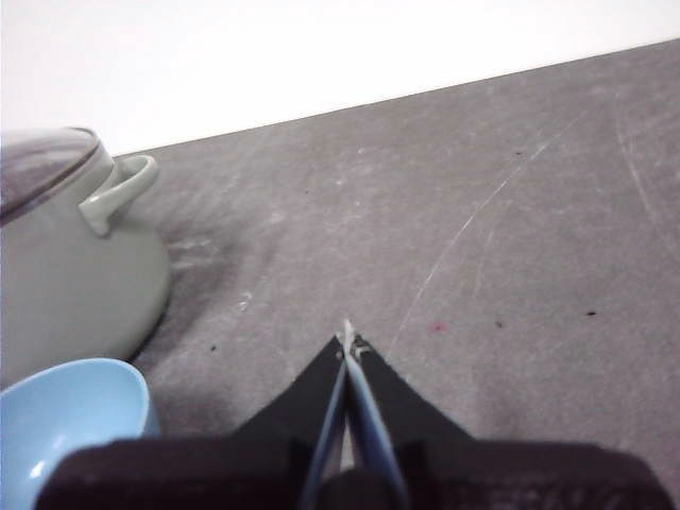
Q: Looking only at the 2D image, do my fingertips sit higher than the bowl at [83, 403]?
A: yes
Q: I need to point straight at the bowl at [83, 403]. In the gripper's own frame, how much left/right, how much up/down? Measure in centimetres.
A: 15.0 centimetres to the left, then 10.5 centimetres down
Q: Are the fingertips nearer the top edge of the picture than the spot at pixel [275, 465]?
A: yes
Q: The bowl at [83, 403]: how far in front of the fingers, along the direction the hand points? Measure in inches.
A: 4.3 inches
